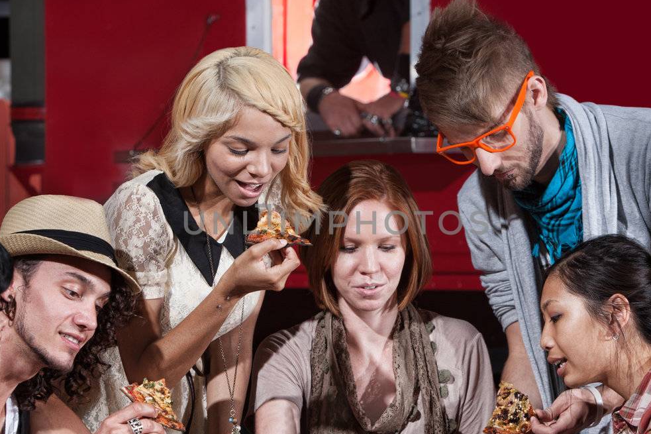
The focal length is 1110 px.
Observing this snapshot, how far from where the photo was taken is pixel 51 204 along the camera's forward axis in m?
2.58

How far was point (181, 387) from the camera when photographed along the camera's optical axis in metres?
3.01

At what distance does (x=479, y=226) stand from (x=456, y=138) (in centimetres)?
49

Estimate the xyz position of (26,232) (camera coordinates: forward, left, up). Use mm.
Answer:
(2480, 669, -34)

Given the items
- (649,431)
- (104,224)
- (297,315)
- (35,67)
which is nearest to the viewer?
(649,431)

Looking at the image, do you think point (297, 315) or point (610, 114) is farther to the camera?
point (297, 315)

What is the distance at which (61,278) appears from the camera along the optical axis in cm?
246

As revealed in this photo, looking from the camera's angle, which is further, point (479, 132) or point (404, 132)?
point (404, 132)

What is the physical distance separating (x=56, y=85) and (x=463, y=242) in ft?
7.48

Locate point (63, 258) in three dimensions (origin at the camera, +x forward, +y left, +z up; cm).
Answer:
(248, 59, -9)

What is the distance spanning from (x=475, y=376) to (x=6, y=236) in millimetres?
1312

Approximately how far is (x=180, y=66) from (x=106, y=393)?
8.36 feet

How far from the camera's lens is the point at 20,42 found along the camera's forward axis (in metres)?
5.81

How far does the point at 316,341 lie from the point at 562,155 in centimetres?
82

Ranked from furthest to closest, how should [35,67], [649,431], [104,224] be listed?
[35,67], [104,224], [649,431]

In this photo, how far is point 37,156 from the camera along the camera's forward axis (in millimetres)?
5938

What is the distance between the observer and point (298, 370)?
117 inches

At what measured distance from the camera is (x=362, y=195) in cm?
296

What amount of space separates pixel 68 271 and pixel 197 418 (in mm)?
771

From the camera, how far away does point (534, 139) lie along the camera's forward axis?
2.81 meters

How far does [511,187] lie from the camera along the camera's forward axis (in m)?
2.84

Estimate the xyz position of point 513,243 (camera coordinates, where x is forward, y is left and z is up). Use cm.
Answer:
(311, -53, -7)
